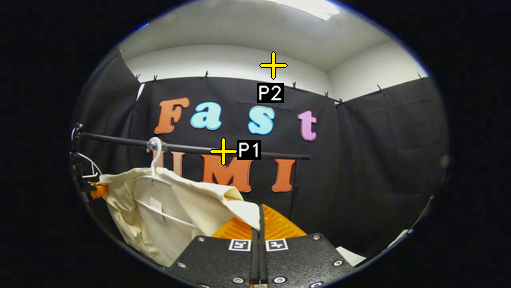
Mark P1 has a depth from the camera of 0.30 metres.
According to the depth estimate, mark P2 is 1.40 metres from the camera.
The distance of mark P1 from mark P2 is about 1.69 metres.
